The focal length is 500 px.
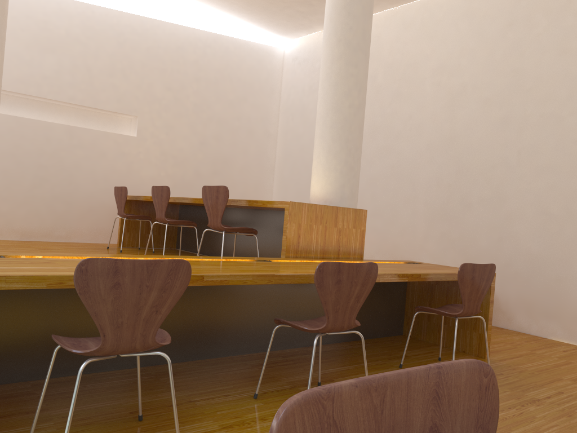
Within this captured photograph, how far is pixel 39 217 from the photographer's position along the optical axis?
5.74 m

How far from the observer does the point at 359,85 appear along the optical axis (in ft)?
14.1

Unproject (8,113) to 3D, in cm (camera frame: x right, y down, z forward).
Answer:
(-319, -118, 570)

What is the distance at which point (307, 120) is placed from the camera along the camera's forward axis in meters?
7.23

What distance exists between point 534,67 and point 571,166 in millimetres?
1014

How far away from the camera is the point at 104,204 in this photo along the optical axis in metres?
6.19

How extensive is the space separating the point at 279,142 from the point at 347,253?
14.1 ft

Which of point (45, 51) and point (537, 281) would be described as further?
point (45, 51)

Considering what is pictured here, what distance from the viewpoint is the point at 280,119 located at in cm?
775

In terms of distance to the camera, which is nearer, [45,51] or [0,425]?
[0,425]

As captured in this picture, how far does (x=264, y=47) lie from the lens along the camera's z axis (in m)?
7.56

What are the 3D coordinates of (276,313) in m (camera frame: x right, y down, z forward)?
(-0.08, 0.63, 3.25)

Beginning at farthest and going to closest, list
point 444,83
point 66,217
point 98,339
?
point 66,217 → point 444,83 → point 98,339

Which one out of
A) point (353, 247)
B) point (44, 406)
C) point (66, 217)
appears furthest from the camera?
point (66, 217)

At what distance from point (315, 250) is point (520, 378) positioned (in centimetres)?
152

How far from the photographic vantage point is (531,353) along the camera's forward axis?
379cm

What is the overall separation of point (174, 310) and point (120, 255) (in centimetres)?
46

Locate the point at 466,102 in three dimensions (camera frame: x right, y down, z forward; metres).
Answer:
(1.86, -1.18, 5.21)

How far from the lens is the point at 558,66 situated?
451 cm

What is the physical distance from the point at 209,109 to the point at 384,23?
260 centimetres

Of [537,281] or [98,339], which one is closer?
[98,339]

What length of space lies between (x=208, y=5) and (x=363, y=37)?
3143mm

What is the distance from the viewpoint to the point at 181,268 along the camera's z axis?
1711 mm
